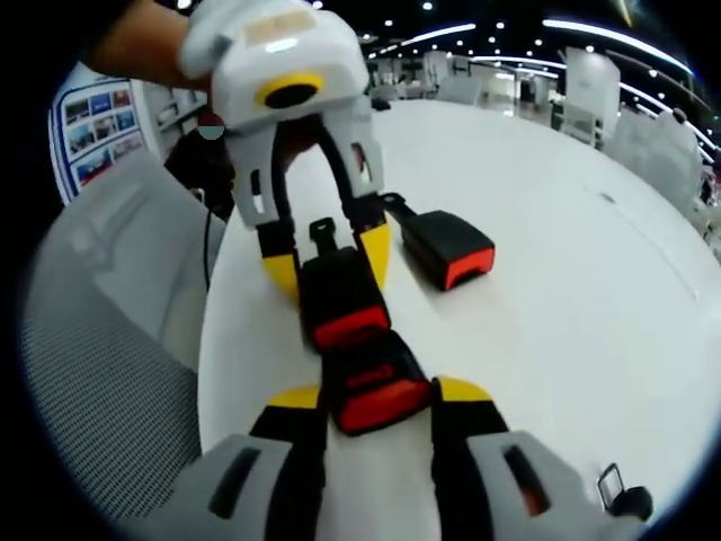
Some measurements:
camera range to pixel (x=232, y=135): 4.2 in
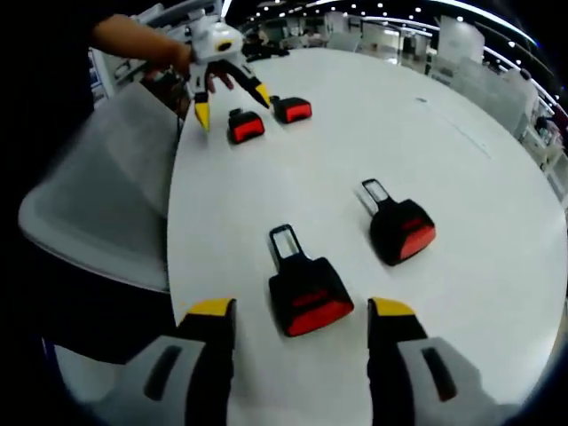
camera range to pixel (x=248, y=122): 9.5 in
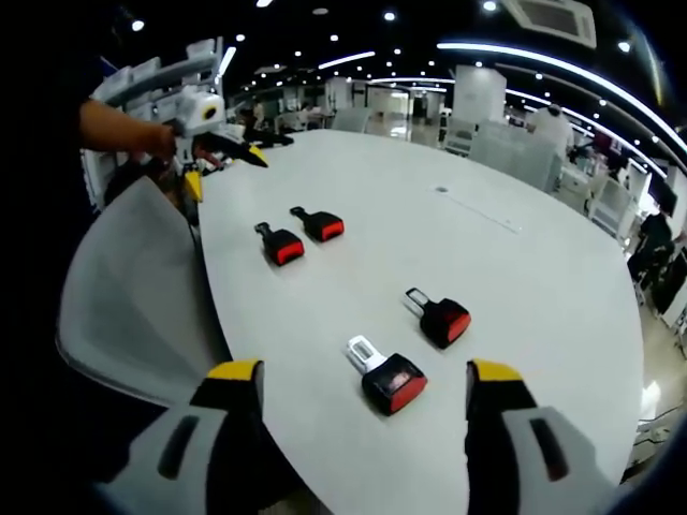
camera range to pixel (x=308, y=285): 12.0 in
